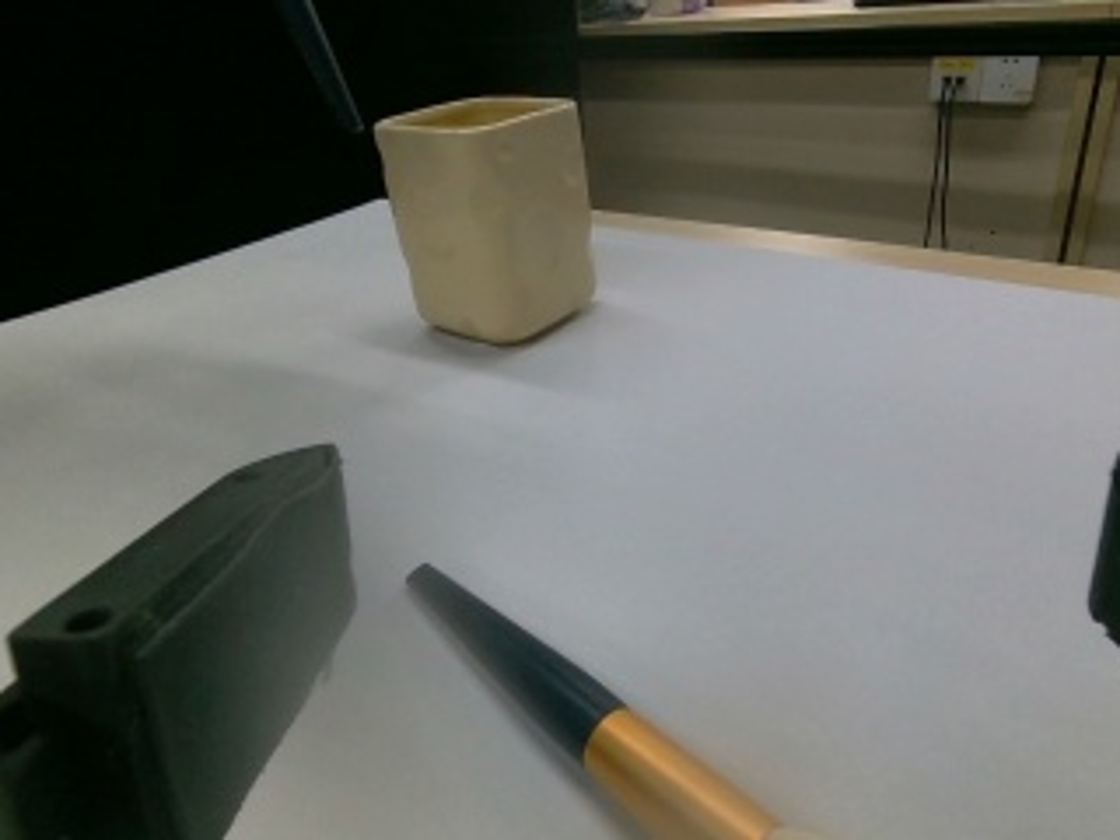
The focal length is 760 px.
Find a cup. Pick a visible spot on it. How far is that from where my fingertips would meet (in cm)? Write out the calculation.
Where the fingertips would meet: at (709, 463), depth ≈ 11.2 cm
Cup: at (488, 218), depth ≈ 35.2 cm
Ahead = object depth − fingertip depth = 35.2 − 11.2 = 24.0 cm
Right of the fingertips ≈ -8.3 cm
Down from the fingertips ≈ -9.9 cm
Total distance = √(ahead² + right² + down²) = √(24.0² + (-8.3)² + (-9.9)²) = 27.3 cm
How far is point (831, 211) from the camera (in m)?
1.536
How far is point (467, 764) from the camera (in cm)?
18.3
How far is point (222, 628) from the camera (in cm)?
6.4
